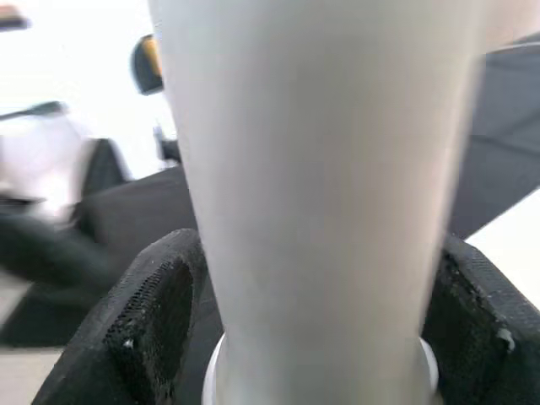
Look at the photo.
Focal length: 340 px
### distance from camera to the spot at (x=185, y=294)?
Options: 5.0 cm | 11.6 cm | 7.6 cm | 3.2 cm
7.6 cm

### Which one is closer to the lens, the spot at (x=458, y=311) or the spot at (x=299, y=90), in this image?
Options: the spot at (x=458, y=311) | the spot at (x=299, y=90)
the spot at (x=299, y=90)

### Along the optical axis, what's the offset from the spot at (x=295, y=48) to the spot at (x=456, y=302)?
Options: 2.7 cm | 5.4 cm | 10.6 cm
2.7 cm

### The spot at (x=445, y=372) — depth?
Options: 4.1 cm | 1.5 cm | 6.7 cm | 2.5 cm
6.7 cm

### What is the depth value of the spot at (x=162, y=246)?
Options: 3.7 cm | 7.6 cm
7.6 cm

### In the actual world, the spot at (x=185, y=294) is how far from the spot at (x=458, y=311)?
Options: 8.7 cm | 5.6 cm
5.6 cm

